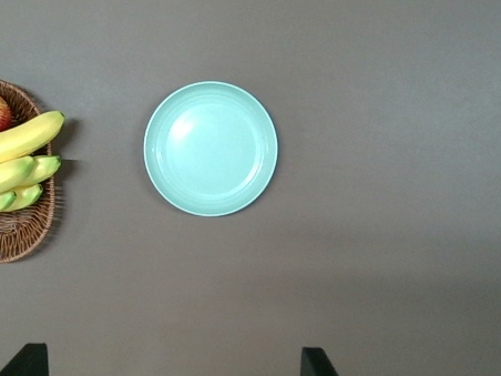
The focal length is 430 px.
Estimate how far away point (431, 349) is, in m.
0.698
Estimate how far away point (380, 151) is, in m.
0.658
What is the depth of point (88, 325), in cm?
70.4
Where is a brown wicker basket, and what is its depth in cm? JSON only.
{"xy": [2, 237], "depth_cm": 67.6}
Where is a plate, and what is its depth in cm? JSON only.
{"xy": [210, 136], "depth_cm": 65.7}
